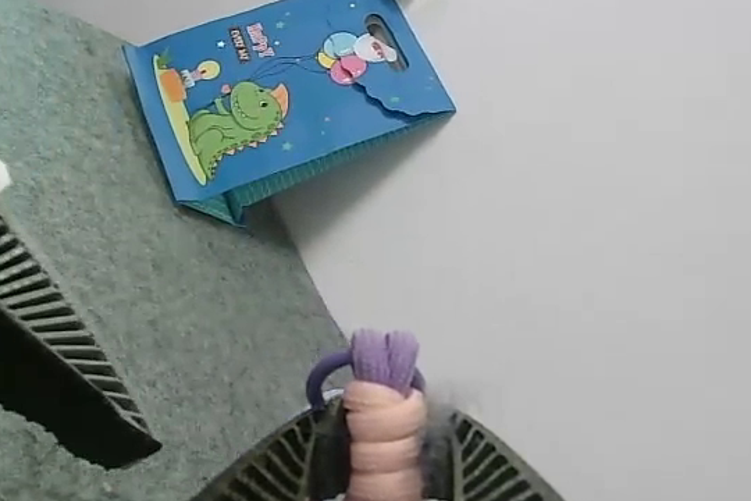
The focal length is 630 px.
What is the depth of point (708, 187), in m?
0.48
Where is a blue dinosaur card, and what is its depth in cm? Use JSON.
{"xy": [292, 81], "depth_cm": 59.8}
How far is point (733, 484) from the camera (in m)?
0.46
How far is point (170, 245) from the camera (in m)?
0.51
